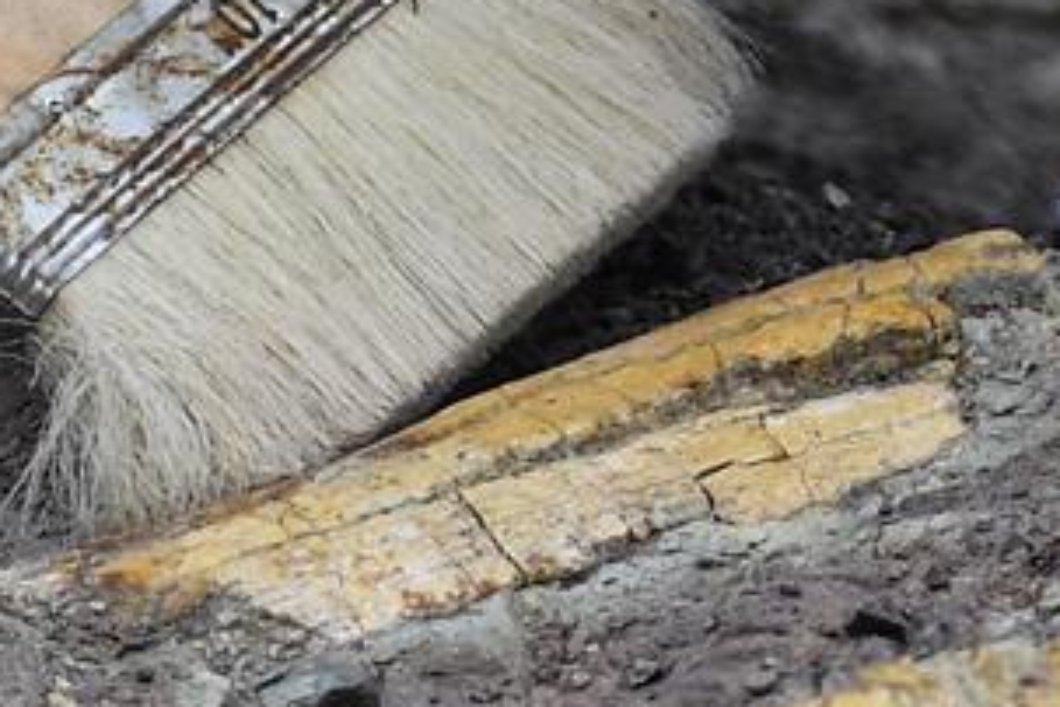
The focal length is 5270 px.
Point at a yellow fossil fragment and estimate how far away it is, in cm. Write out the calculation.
Location: (599, 456)
Opposite edges: (103, 589), (1040, 267)
Size in pixels = sqrt((1040 - 103)^2 + (589 - 267)^2) = 991 px
True size ≈ 20.0 cm
Depth = focal length * true size / size in pixels = 5270 * 20.0 / 991 = 106.4 cm
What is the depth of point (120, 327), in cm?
103.6
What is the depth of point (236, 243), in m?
1.052
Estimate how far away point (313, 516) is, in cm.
104.6
